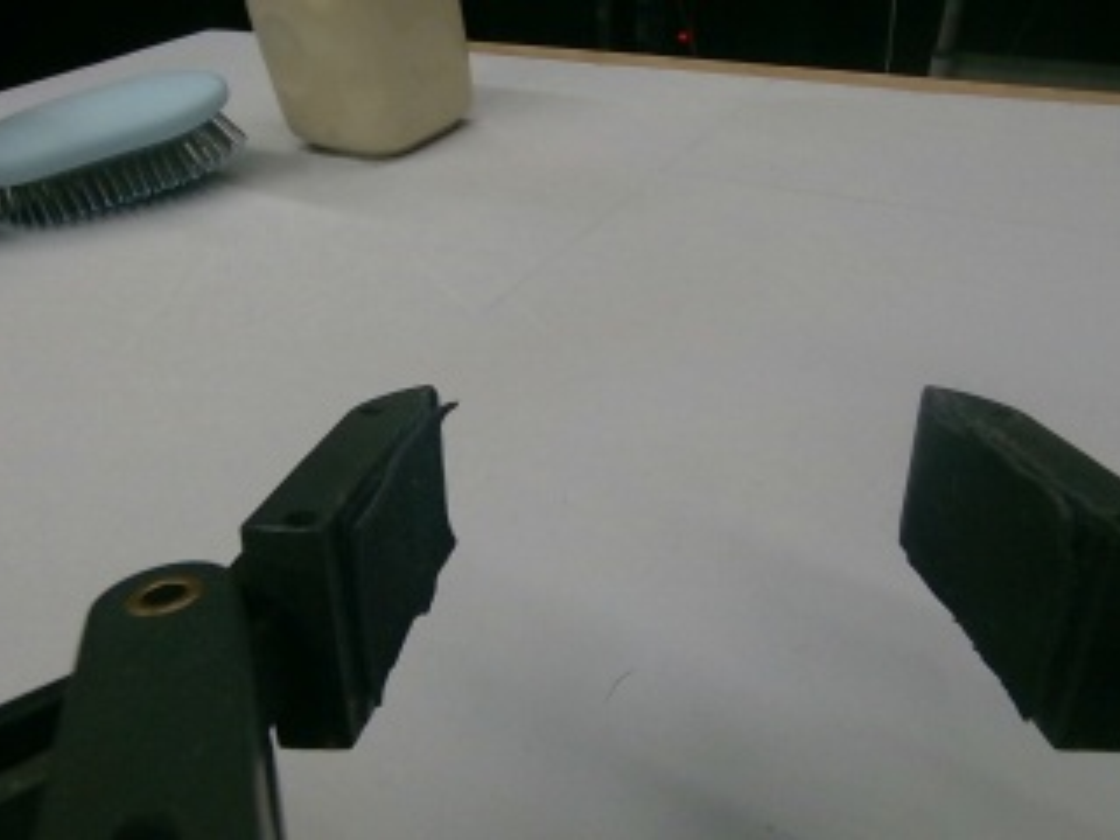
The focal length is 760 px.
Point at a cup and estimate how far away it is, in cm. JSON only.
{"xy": [362, 61], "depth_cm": 34.3}
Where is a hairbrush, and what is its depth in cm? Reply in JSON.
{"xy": [85, 134], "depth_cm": 32.6}
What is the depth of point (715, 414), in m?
0.207
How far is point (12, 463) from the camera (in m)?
0.210
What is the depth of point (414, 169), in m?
0.362
